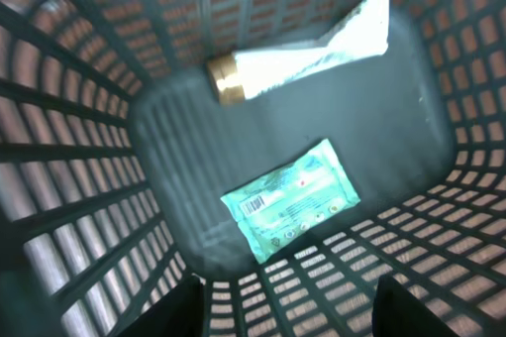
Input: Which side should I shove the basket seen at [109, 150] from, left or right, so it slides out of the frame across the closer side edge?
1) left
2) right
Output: 2
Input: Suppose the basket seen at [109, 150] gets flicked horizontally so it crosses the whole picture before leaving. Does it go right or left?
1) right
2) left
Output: 1
